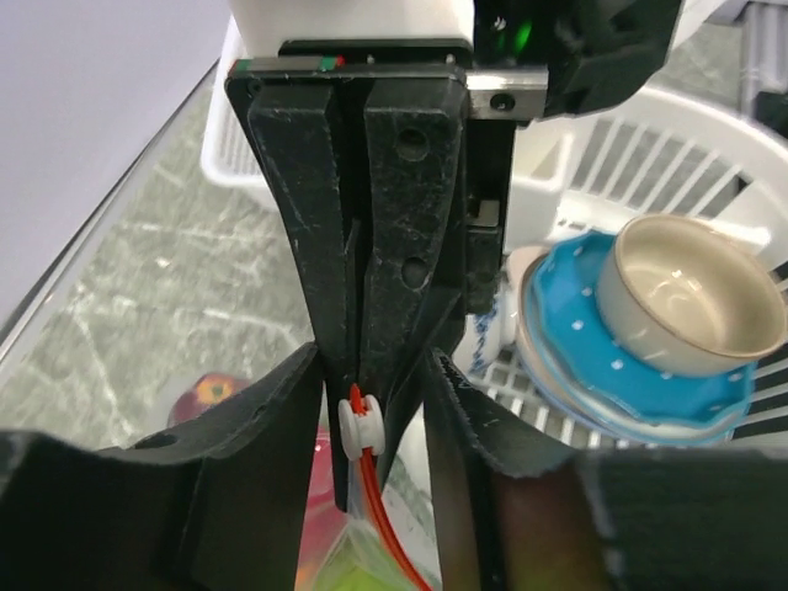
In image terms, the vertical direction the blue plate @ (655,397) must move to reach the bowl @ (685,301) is up.
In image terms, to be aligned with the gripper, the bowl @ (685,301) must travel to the left.
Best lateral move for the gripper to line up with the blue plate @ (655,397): right.
